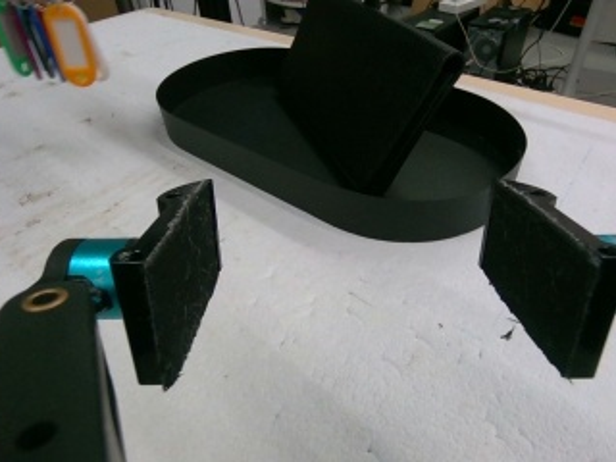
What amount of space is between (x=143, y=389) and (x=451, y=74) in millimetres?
218

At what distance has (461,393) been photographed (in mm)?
167

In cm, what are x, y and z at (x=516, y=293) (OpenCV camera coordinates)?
(4.9, 1.5, 9.7)

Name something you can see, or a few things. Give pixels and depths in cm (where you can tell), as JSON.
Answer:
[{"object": "tags", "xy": [49, 37], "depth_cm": 25.0}, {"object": "tray", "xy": [487, 181]}, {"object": "wallet", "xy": [372, 87], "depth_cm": 26.5}]

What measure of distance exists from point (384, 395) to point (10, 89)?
49.3 cm

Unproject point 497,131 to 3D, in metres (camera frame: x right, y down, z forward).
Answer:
(0.137, -0.072, 0.298)

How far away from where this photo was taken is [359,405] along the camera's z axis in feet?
0.547

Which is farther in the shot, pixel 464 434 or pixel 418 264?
pixel 418 264

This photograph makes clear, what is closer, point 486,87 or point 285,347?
point 285,347

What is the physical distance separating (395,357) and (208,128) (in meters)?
0.250

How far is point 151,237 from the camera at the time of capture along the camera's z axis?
0.261ft

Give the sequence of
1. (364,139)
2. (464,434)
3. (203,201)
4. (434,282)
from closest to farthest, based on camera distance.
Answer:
1. (203,201)
2. (464,434)
3. (434,282)
4. (364,139)

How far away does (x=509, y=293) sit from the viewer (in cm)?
10.0

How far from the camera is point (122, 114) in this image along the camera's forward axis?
38.2 centimetres

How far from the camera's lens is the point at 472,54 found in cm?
159.2

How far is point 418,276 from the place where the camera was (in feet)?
0.707

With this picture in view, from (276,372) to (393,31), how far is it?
0.679ft

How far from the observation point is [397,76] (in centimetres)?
24.7
